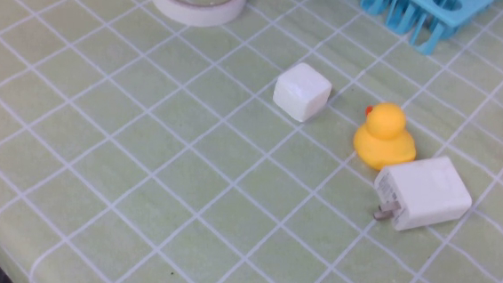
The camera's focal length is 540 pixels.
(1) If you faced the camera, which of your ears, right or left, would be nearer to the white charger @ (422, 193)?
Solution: Left
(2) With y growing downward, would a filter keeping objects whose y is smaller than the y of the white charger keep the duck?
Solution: Yes
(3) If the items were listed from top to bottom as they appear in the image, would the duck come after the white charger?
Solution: No
